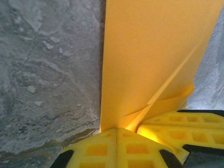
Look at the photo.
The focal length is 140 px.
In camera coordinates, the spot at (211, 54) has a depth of 12.5 cm.
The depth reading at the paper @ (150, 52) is 7.7 cm.
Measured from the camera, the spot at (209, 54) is 12.1 cm away.
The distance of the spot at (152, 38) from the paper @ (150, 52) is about 0.8 cm.
